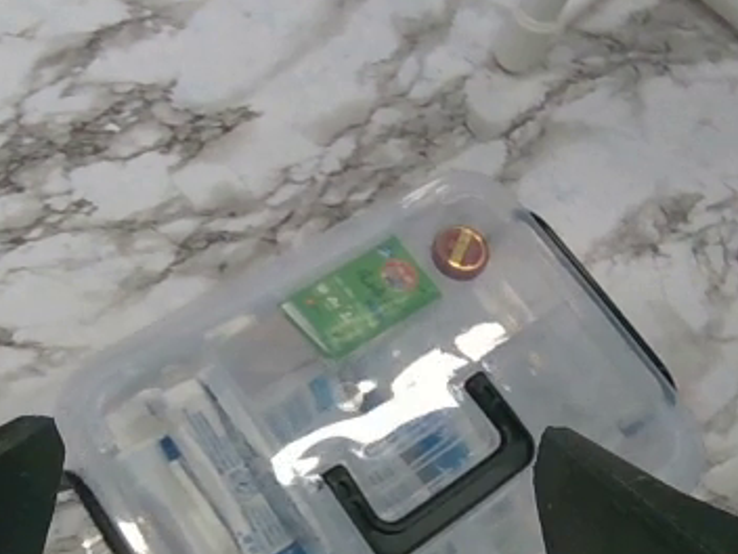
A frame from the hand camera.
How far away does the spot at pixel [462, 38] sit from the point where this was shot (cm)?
59.9
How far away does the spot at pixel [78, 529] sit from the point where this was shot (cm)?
38.0
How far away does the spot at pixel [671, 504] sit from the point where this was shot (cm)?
10.3
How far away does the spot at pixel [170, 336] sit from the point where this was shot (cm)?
29.9
